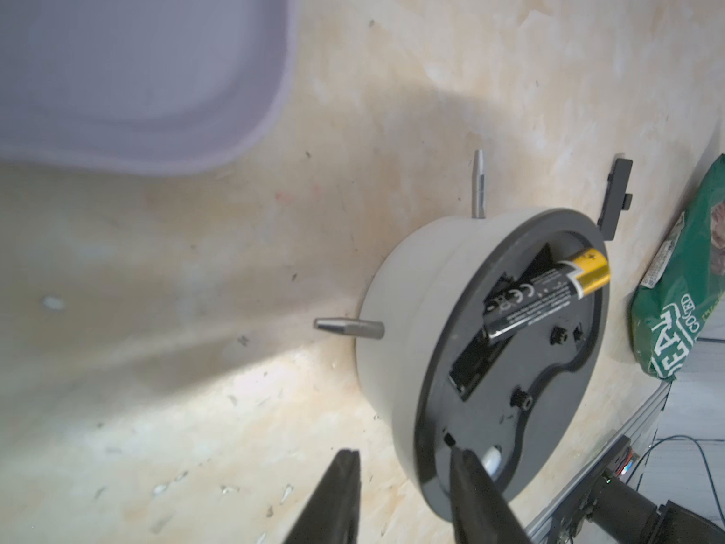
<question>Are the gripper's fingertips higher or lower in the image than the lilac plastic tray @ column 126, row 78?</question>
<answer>lower</answer>
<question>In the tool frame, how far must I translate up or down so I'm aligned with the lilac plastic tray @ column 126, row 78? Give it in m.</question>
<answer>up: 0.094</answer>
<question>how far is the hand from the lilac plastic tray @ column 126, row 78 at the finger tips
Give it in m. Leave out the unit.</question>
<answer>0.112</answer>
